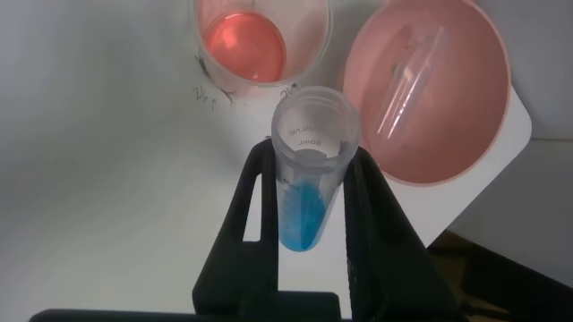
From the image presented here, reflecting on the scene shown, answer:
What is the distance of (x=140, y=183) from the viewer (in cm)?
25.3

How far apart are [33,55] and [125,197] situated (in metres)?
0.130

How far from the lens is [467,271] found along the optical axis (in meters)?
0.830

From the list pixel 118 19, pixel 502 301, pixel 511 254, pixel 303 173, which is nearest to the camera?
pixel 303 173

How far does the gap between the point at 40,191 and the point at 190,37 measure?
0.586 ft

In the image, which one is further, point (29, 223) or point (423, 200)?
point (423, 200)

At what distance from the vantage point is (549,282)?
0.592m

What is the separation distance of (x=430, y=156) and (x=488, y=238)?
559 millimetres

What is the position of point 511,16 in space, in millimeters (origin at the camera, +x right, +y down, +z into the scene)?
(217, -142, 275)

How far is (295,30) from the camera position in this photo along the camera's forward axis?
26.5cm

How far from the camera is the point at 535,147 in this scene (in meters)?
0.366

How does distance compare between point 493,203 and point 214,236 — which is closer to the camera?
point 214,236

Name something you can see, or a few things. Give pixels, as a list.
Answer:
- empty clear tube (408, 76)

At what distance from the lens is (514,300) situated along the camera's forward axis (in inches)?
26.83

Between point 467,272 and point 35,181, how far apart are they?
38.92 inches

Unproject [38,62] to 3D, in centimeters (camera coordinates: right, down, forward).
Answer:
(-19.3, -8.0, 22.5)

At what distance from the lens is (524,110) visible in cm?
33.7

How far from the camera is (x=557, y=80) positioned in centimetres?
28.5
